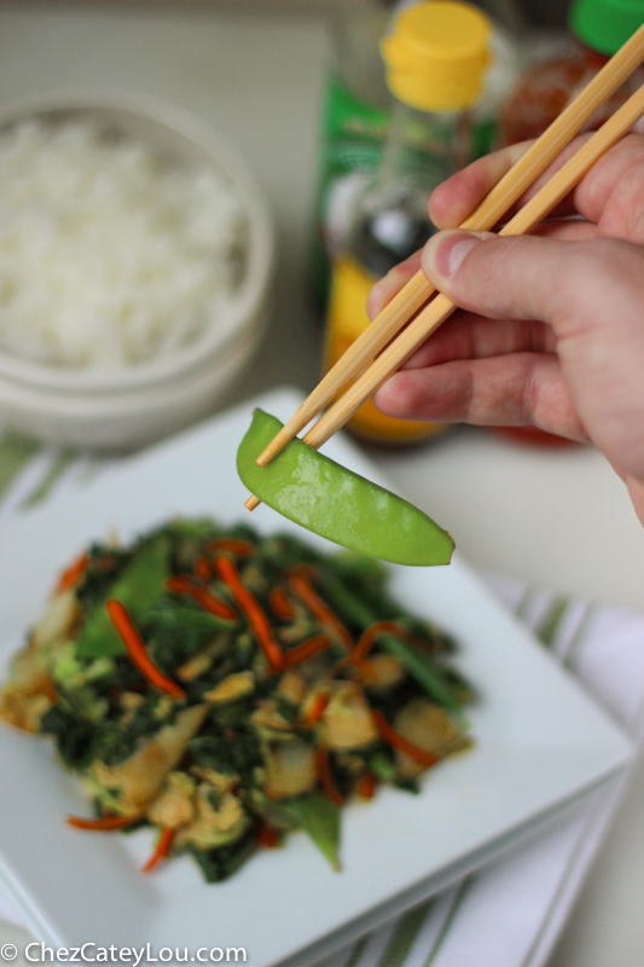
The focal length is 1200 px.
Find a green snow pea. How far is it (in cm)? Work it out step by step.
Location: (338, 501)
Edge pixels: (239, 447), (447, 561)
Size in the image = sqrt((447 - 239)^2 + (561 - 447)^2) = 237 px
Real size ≈ 6.3 cm
Depth = focal length * real size / size in the image = 1200 * 6.3 / 237 = 31.9 cm
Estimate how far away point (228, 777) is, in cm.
43.3
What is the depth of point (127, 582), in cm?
47.4
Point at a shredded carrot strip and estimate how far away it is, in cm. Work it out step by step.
Location: (250, 609)
Edge pixels: (219, 555), (280, 667)
Size in the image = sqrt((280 - 219)^2 + (667 - 555)^2) = 128 px
Real size ≈ 4.9 cm
Depth = focal length * real size / size in the image = 1200 * 4.9 / 128 = 45.9 cm
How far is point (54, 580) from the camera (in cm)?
49.1
